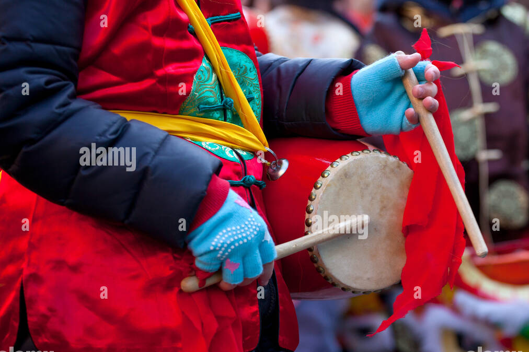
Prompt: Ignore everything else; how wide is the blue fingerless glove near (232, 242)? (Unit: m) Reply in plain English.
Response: It measures about 0.09 m.

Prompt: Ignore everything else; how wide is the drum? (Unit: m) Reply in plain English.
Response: It measures about 0.19 m.

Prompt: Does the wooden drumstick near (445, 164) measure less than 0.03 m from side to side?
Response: yes

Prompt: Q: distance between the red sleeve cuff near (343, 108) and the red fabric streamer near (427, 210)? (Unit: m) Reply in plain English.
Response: About 0.17 m, straight-line.

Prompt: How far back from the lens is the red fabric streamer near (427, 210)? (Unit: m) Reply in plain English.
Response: Depth: 1.43 m.

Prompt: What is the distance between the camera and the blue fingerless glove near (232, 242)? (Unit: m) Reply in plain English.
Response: 1.24 m, roughly.

